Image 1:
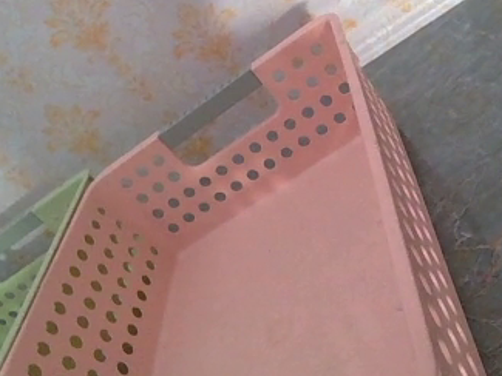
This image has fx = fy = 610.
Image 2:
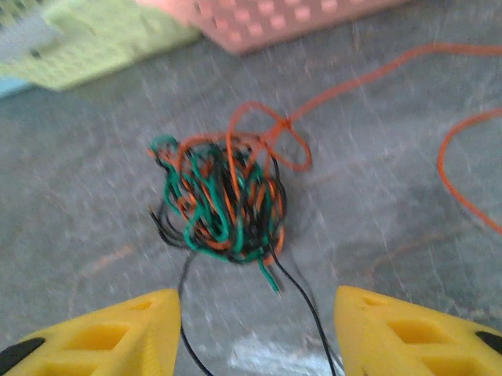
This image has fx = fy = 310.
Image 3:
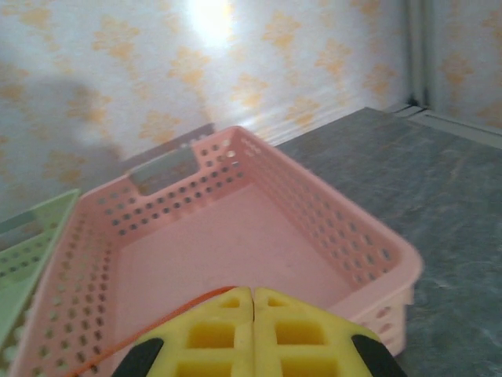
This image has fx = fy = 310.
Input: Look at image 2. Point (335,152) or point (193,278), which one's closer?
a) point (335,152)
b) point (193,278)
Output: a
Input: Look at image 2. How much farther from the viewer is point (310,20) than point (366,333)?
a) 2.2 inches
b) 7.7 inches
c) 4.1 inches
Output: c
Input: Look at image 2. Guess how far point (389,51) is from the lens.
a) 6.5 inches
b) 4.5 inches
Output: a
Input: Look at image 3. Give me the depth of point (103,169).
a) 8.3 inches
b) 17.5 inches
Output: b
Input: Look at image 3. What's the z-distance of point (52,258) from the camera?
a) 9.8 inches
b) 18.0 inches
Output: a
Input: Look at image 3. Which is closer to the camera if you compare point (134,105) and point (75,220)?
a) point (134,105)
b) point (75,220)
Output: b
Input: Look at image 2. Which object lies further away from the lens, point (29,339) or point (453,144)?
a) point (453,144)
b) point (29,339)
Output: a
